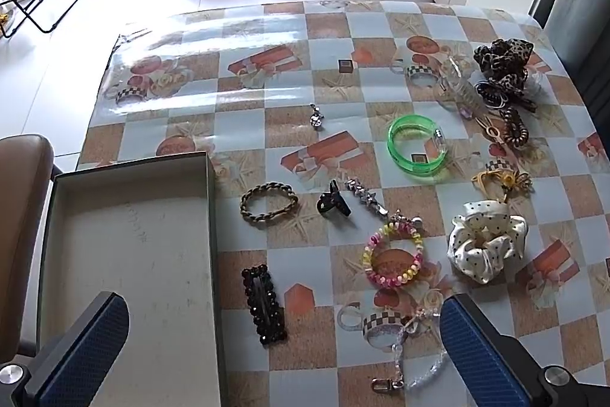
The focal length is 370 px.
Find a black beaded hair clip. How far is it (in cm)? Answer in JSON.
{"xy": [259, 288], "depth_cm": 37.2}
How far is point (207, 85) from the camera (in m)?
0.51
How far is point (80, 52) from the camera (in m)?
1.46
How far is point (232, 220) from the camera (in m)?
0.42
